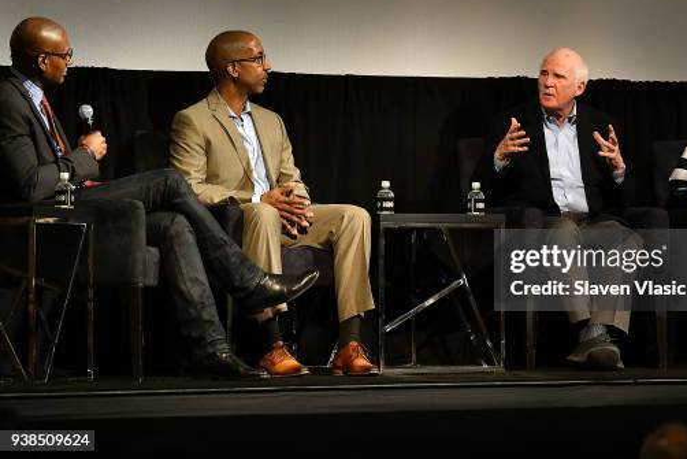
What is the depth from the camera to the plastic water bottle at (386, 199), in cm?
828.5
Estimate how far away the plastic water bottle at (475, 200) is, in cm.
838.3
